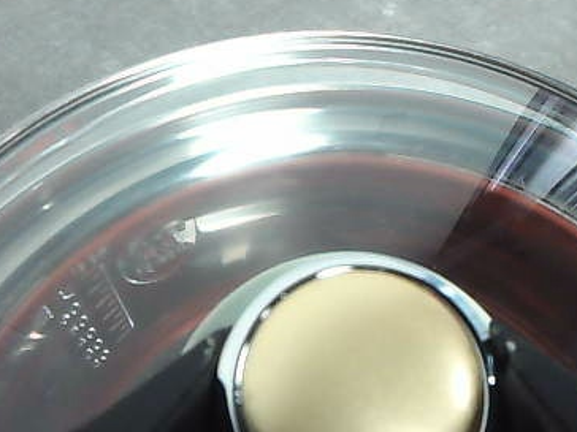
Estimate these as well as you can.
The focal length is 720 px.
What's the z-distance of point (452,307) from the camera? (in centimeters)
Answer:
11.5 cm
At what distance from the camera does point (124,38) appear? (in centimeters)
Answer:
43.0 cm
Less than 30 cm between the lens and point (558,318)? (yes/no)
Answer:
yes
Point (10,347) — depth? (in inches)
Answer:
7.0 in
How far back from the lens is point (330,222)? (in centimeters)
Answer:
19.5 cm
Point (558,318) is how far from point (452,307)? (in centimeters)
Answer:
7.9 cm
